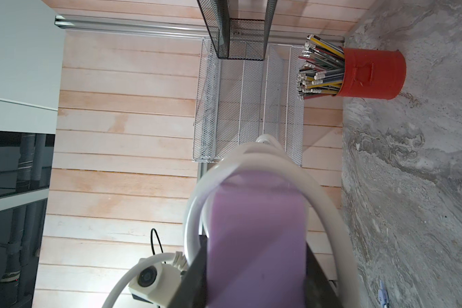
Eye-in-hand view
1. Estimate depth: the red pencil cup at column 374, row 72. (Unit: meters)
0.428 m.
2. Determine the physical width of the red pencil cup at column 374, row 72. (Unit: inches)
4.5 in.
